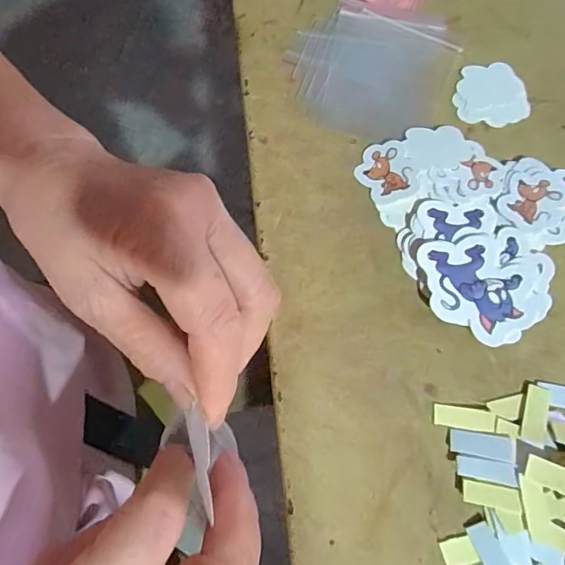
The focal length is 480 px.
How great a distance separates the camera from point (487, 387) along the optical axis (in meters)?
0.257

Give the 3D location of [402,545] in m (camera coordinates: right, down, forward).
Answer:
(0.055, 0.122, 0.234)

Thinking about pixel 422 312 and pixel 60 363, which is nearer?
pixel 422 312

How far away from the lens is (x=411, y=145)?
292mm

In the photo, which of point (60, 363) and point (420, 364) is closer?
point (420, 364)

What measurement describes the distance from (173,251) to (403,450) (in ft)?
0.524

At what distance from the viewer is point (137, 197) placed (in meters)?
0.165

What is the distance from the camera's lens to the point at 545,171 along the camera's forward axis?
290mm

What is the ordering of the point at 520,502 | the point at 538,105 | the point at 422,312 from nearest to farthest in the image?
the point at 520,502, the point at 422,312, the point at 538,105

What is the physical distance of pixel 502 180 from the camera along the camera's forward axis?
0.285 metres

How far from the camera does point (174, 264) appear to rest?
0.521 feet

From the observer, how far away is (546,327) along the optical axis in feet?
0.873

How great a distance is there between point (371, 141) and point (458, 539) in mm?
217

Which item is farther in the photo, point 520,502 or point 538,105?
point 538,105

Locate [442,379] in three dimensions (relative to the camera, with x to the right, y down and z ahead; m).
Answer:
(0.082, 0.050, 0.258)

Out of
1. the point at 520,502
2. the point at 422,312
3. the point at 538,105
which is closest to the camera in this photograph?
the point at 520,502

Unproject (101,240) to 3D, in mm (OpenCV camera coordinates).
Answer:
(-65, -15, 165)

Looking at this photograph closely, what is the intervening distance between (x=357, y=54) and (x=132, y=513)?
0.969ft

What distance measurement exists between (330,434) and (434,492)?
5.5 cm

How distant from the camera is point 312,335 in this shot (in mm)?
261

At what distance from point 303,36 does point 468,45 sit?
110 mm

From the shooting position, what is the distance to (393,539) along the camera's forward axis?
0.768 feet

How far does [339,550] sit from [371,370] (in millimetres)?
86
